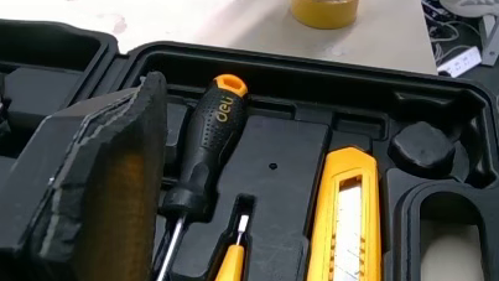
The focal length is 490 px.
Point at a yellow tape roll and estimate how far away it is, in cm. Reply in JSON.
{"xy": [325, 6], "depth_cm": 32.2}
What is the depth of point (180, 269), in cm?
18.2
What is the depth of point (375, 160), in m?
0.23
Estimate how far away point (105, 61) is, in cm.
24.2
